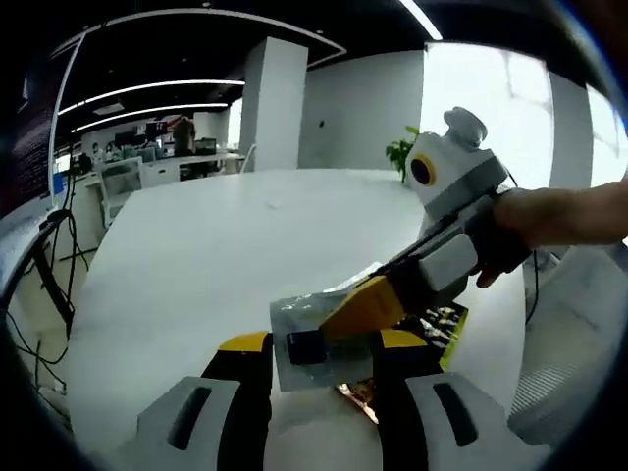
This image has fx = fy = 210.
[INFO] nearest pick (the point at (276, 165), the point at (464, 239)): the point at (464, 239)
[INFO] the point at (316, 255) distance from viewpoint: 32 cm
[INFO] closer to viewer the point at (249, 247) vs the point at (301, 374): the point at (301, 374)
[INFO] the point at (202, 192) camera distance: 63 cm
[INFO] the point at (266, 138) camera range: 257 cm
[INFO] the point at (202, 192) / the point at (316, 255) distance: 53 cm
